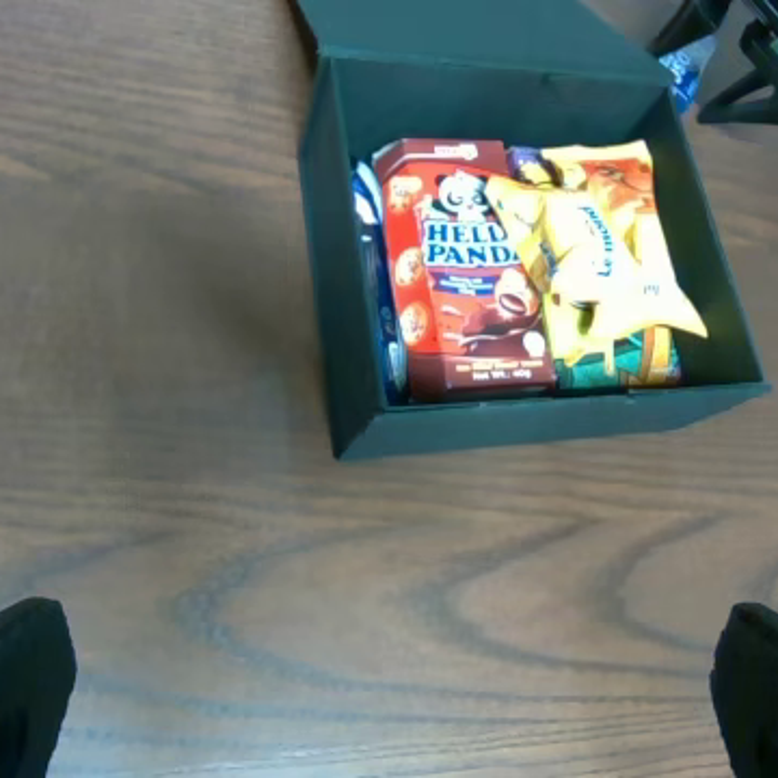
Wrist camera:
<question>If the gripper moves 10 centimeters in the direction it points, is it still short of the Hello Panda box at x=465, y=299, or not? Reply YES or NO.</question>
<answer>YES</answer>
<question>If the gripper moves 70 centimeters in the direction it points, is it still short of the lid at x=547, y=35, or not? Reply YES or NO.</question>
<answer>NO</answer>
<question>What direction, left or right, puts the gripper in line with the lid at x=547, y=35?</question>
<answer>right</answer>
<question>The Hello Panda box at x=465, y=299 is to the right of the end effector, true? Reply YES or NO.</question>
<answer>YES</answer>
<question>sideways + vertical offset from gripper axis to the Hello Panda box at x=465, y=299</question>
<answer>3.8 centimeters right, then 4.0 centimeters down</answer>
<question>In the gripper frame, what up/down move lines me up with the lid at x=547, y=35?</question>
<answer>7.9 centimeters up</answer>
